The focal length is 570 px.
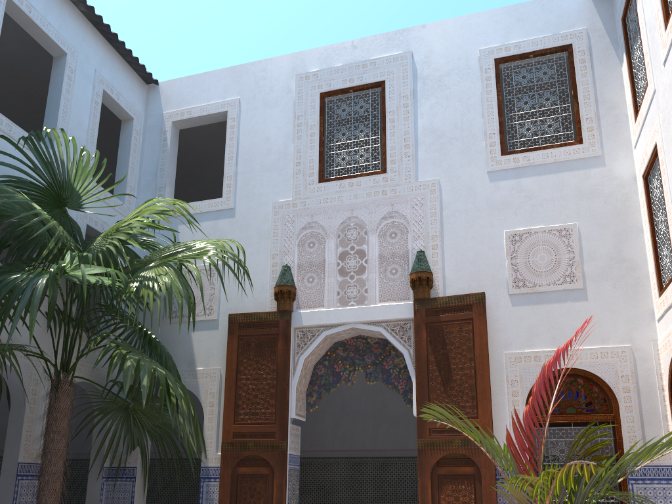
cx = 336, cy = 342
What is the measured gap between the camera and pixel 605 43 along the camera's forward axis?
4.85m

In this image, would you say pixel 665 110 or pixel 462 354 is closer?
pixel 665 110

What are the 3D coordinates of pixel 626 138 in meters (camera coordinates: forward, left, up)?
(4.61, -2.33, 1.64)

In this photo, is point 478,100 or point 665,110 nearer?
point 665,110

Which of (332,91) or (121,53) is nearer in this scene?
(332,91)

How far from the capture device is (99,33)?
555 centimetres

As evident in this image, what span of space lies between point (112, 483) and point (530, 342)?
3834 mm

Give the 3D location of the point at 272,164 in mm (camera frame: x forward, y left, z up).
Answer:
(5542, 617, 1720)

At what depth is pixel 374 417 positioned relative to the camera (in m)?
7.49

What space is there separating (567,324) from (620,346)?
0.40 meters

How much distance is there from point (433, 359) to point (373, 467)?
10.4 ft

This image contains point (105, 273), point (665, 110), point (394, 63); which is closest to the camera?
point (665, 110)

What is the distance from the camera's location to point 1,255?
8.24 metres

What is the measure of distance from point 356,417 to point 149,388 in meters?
3.54

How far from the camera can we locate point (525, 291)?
454 centimetres

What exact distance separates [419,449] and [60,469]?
2.60m

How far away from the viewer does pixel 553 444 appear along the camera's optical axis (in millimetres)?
6790

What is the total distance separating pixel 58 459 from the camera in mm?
3988

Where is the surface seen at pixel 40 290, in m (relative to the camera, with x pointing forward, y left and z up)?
(3.24, 1.67, 0.30)

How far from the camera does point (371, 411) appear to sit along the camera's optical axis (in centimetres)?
752

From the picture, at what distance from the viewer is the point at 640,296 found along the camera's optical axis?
169 inches

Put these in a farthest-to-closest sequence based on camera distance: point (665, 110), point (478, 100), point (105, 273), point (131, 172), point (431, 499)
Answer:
point (131, 172) > point (478, 100) > point (105, 273) > point (431, 499) > point (665, 110)

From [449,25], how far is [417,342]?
305cm
